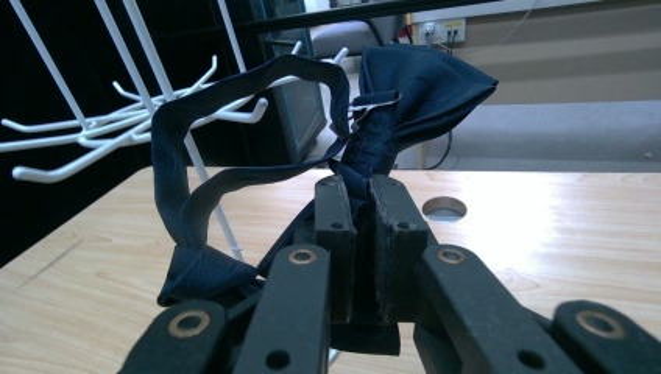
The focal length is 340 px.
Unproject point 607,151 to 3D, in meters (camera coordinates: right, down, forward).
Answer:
(1.222, -0.153, 1.480)

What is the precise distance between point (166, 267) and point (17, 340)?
14.5 cm

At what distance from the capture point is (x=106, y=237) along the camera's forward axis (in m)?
0.46

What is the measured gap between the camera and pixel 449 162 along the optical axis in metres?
1.64

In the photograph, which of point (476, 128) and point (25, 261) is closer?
point (25, 261)

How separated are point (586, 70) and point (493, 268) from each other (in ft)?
4.17

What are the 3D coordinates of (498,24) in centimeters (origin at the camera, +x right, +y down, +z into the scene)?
(59.0, -57.0, 117.9)

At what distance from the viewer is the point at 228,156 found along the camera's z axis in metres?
1.49

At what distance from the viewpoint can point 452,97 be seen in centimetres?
13.3

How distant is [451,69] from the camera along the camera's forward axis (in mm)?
143

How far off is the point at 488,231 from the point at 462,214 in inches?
1.45

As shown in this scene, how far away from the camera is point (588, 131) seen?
1633mm

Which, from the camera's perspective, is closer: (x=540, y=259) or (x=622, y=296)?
(x=622, y=296)

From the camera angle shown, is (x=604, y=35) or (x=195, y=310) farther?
(x=604, y=35)

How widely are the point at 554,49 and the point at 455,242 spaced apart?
1.20m

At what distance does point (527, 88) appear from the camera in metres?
1.29

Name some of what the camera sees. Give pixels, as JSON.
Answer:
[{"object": "bow tie", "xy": [390, 86]}]

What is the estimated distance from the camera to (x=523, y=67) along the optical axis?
4.083ft
